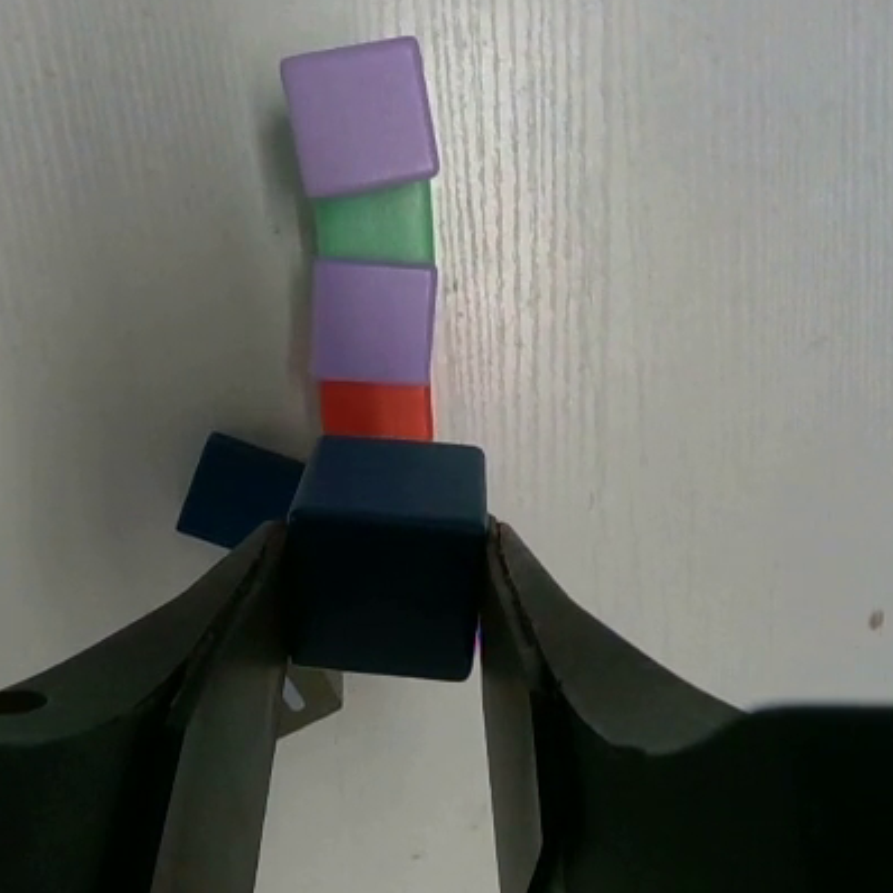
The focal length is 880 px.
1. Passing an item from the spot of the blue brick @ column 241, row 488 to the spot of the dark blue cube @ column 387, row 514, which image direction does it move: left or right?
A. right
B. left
A
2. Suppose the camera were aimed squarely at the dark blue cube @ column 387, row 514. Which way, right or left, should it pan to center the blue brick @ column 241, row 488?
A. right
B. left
B
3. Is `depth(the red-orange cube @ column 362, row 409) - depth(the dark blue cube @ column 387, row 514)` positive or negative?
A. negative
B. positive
B
